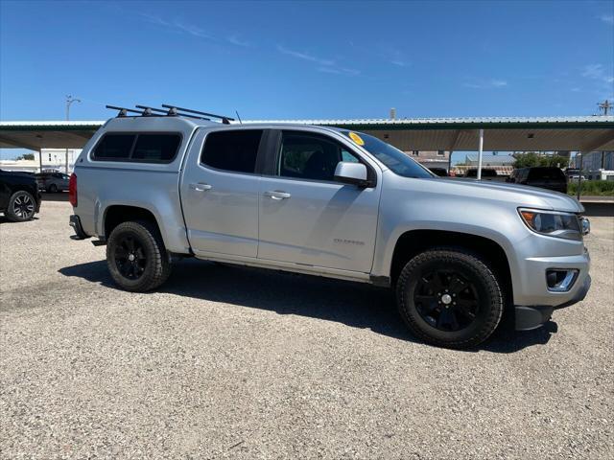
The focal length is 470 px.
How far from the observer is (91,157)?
582 cm

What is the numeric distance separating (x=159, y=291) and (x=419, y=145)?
2420 centimetres

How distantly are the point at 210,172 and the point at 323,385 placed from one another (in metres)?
2.67

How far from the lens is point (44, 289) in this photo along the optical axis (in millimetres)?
5688

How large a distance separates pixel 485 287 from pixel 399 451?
5.69ft

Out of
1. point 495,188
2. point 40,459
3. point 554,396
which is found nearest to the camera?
point 40,459

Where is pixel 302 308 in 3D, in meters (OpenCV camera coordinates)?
(-0.05, 0.85, 5.06)

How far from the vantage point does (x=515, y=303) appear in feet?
12.6

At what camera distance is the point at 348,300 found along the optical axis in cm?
542

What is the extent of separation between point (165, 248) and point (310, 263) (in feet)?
6.07

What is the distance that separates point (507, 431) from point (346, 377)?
1117 mm

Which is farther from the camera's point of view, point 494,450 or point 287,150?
point 287,150

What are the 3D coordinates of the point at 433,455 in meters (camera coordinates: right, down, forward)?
(0.70, 1.25, 2.58)

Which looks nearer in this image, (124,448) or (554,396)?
(124,448)

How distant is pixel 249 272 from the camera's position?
267 inches

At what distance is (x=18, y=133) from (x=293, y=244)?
27415 millimetres

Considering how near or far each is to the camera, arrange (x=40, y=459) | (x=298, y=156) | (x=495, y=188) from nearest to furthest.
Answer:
(x=40, y=459) < (x=495, y=188) < (x=298, y=156)

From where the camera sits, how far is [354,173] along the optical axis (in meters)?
4.10

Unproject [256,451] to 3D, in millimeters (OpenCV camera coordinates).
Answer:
(-277, 1220, 2557)

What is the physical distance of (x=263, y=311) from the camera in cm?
490

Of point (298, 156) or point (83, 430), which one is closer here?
point (83, 430)

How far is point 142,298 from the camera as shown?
5.32 metres

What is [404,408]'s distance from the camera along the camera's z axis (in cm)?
305
